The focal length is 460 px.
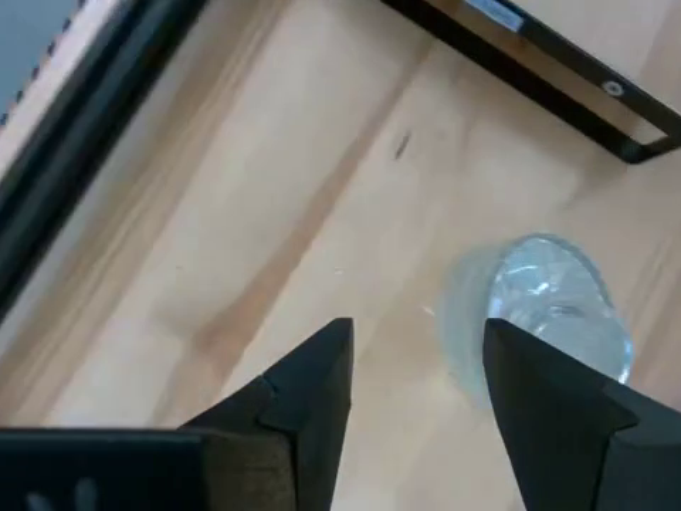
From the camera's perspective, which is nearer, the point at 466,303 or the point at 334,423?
the point at 334,423

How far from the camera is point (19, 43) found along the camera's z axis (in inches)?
8.22

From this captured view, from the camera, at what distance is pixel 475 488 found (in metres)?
0.20

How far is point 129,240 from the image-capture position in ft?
0.70

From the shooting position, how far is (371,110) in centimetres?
20.6

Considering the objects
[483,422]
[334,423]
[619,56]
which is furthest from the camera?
[483,422]

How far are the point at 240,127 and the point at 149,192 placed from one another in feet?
0.16

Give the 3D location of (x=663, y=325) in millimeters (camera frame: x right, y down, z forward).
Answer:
(147, 32, 195)

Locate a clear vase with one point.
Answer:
[551,305]

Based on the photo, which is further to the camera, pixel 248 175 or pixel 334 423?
pixel 248 175

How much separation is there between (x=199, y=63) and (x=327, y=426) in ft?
0.61

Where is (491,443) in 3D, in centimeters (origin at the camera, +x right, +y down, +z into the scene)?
(6.7, 8.3, 19.7)

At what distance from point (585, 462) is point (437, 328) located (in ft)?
0.46

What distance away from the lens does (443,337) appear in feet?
0.66

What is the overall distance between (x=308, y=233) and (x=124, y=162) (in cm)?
8.7

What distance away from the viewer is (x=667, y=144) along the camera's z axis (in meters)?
0.17

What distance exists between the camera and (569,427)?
6.5 cm

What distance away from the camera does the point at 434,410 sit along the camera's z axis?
0.20 meters
